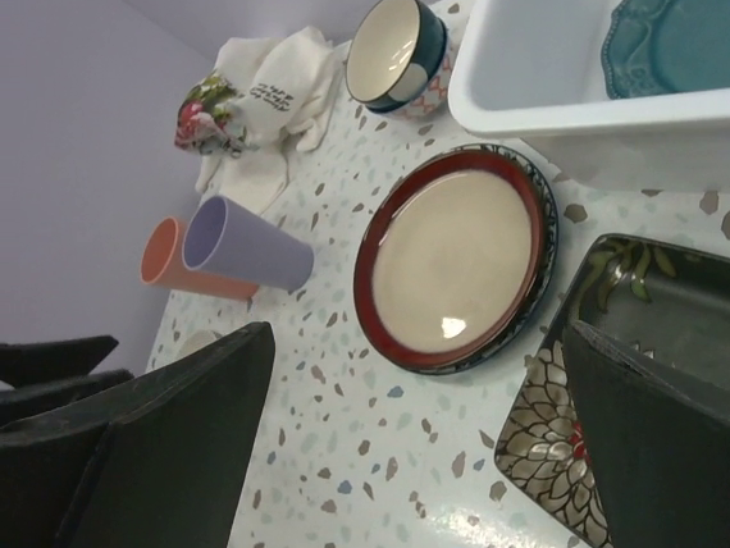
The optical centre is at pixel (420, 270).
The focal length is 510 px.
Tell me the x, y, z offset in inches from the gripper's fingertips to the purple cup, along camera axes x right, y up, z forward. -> (-7.7, 1.8, 14.4)
